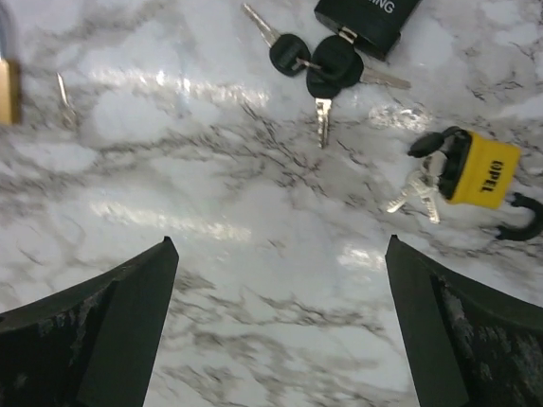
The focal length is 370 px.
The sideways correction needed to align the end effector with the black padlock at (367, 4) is 2.0 inches right.
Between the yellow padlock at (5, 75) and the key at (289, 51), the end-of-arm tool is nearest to the key.
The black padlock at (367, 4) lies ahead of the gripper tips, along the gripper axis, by 6.2 inches.
